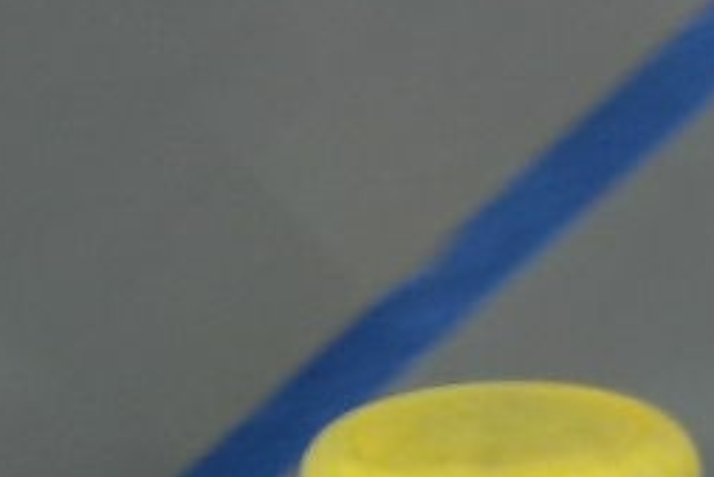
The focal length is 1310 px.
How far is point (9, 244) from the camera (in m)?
0.17
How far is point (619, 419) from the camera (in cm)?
13.2
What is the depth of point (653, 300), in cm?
17.6
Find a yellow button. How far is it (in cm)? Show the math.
Position in the image: (481, 469)
Edge pixels: (303, 468), (698, 468)
Apparent size = 698 - 303 = 395 px
True size: about 4.0 cm
Distance = focal length * true size / apparent size = 1310 * 4.0 / 395 = 13.3 cm
